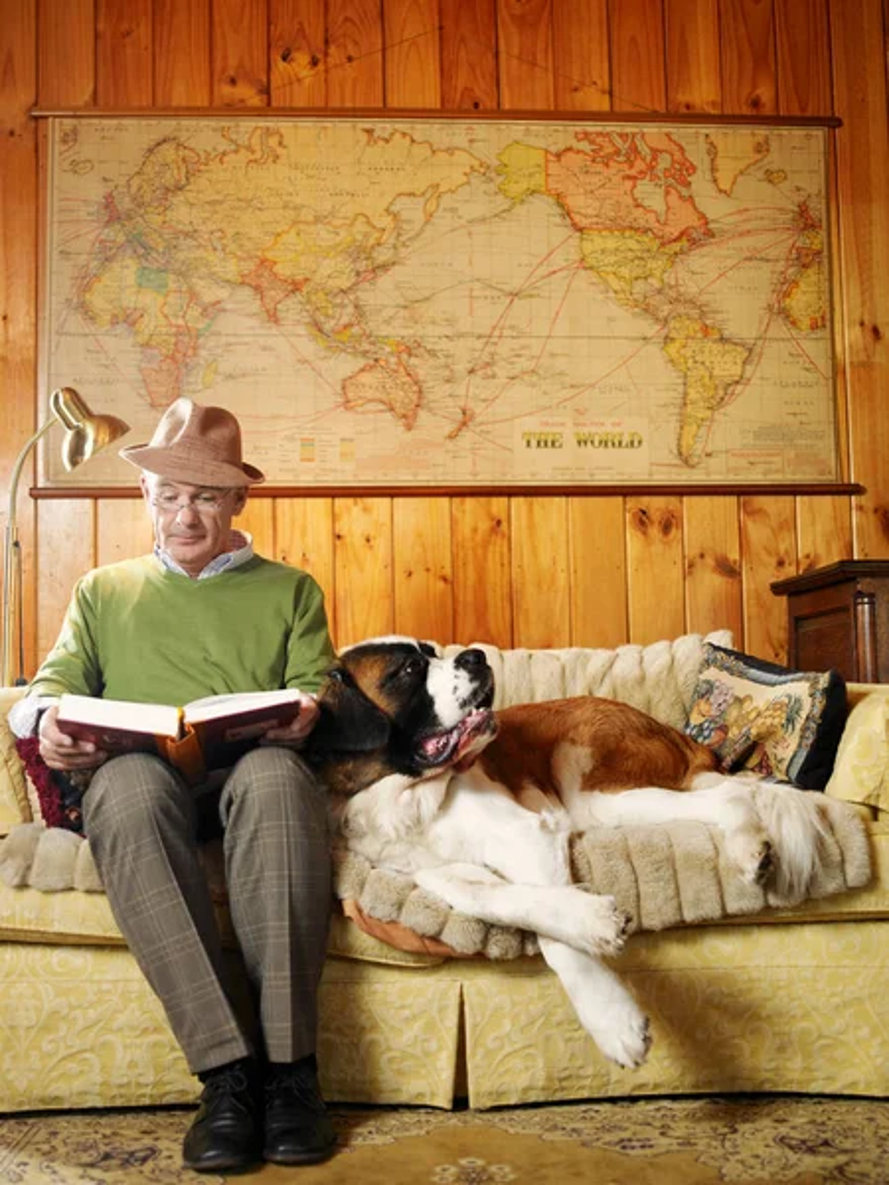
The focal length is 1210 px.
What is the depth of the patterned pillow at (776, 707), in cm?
227.3
